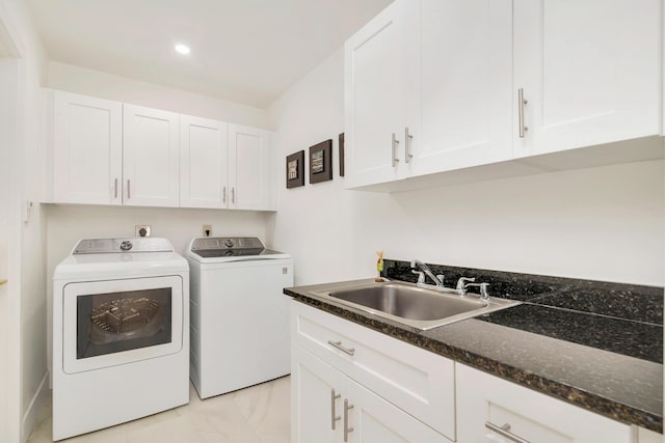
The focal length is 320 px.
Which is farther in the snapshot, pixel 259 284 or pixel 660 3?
pixel 259 284

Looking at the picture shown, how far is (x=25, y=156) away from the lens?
1729 millimetres

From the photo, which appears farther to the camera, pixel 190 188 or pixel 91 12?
pixel 190 188

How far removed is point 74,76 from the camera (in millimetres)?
2514

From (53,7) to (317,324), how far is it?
2.33 m

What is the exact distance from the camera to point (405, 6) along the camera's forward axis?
1.34 meters

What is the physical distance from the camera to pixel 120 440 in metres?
1.83

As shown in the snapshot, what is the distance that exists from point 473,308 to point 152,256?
218 centimetres

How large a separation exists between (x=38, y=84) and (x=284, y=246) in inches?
81.3

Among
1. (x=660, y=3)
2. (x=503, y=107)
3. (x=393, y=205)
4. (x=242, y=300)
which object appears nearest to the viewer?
(x=660, y=3)

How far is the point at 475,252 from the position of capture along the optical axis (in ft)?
4.72

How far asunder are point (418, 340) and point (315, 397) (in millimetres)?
685

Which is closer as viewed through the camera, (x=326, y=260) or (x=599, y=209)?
(x=599, y=209)

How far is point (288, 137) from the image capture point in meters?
2.92

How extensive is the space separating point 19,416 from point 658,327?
111 inches

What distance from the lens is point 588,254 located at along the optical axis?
110 cm

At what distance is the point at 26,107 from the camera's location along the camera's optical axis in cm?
177

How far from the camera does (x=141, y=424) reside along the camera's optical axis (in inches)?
77.7

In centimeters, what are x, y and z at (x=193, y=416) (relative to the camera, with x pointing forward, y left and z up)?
(205, 90, -126)

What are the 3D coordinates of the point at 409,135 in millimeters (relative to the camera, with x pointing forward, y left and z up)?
(1340, -327, 364)

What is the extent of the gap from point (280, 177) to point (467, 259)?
2018 millimetres

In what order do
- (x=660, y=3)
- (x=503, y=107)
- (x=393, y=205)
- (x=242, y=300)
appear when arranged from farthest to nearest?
(x=242, y=300) > (x=393, y=205) > (x=503, y=107) > (x=660, y=3)

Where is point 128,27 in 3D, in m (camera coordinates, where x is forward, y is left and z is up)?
(2.01, 1.29, 1.23)
